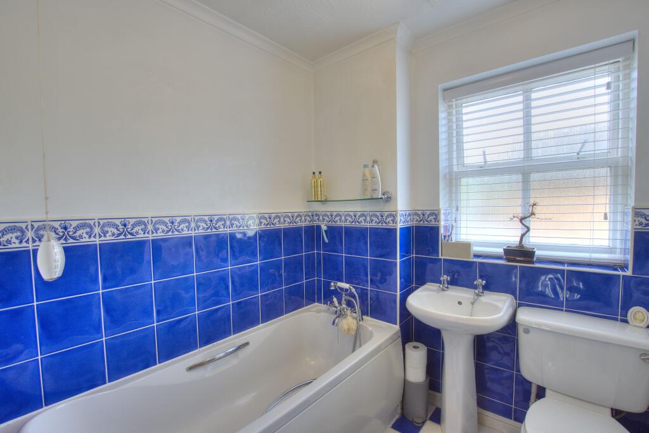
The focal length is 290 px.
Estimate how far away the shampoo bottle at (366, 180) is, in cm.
179.7
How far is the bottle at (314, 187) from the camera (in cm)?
208.9
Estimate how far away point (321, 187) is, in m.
2.016
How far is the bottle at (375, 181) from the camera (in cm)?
175.7
